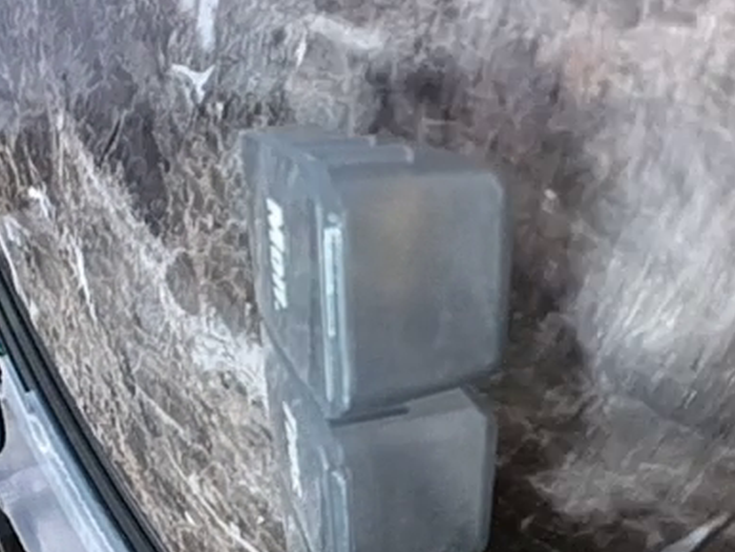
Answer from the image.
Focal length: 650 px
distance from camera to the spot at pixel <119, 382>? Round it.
21 cm
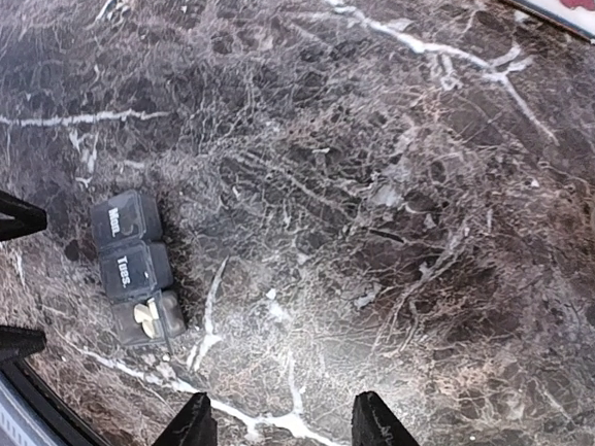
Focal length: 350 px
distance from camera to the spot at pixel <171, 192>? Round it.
20 cm
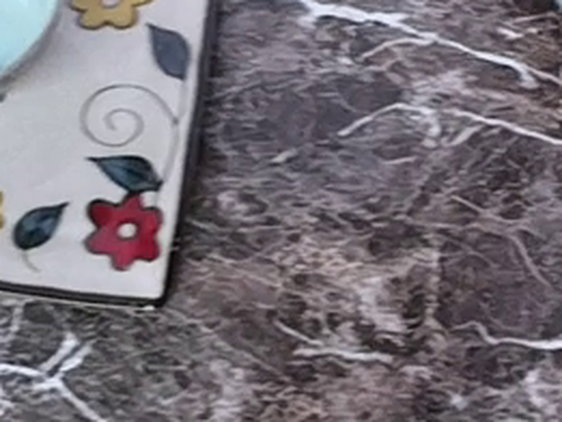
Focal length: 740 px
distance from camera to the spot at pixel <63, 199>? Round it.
36 cm
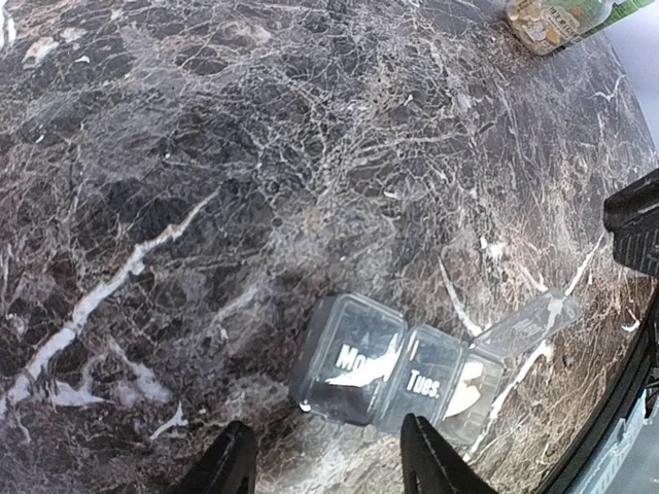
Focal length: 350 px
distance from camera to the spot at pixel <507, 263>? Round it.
17 cm
